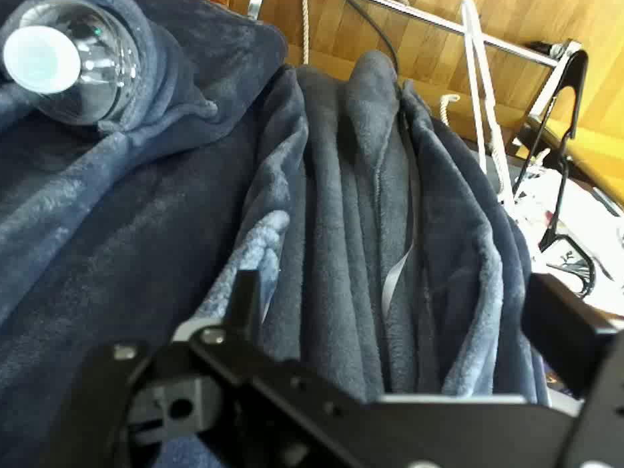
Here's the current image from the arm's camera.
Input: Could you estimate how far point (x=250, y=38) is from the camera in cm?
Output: 56.9 cm
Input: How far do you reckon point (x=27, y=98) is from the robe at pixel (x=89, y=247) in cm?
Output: 8.2 cm
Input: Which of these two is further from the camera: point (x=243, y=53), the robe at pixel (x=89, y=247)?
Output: Point (x=243, y=53)
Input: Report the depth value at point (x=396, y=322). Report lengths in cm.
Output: 36.6 cm
